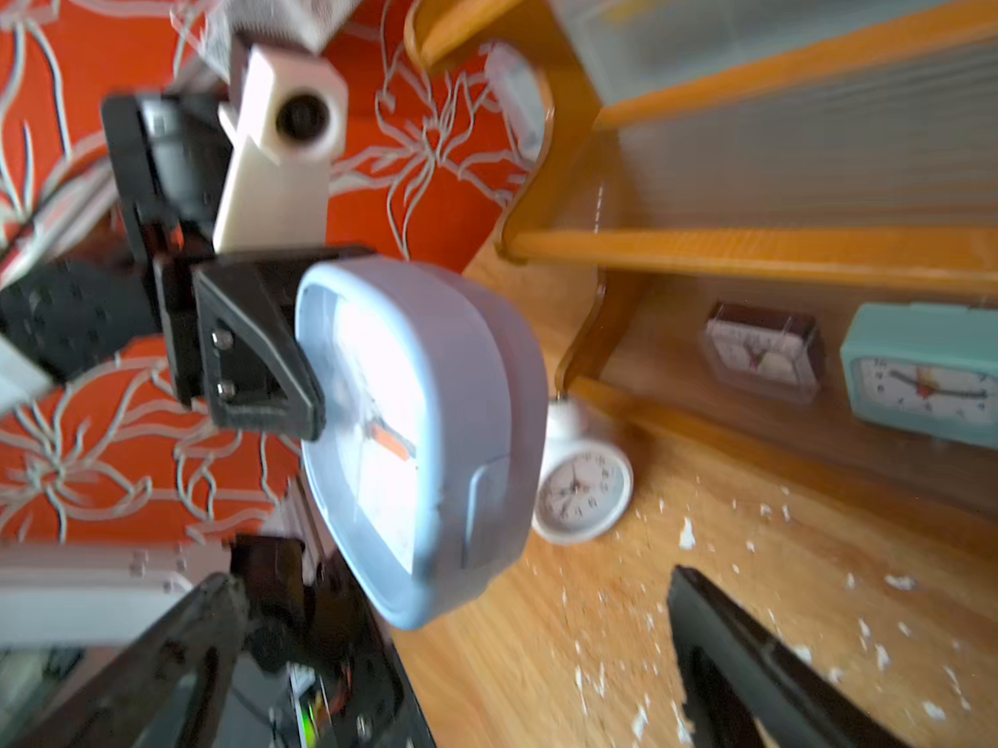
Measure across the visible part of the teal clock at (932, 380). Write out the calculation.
True size ≈ 6.4 cm
Endpoints: (926, 433), (942, 305)
Size in pixels = √((942 − 926)² + (433 − 305)²) = 129 px
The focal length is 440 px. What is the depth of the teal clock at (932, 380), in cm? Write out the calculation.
Distance from the camera = focal length × true size / size in pixels = 440 × 6.4 / 129 = 21.8 cm
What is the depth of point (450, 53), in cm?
27.4
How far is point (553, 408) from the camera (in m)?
0.305
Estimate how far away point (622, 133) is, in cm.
33.8
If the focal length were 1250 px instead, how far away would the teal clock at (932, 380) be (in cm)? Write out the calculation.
Distance from the camera = focal length × true size / size in pixels = 1250 × 6.4 / 129 = 62.0 cm
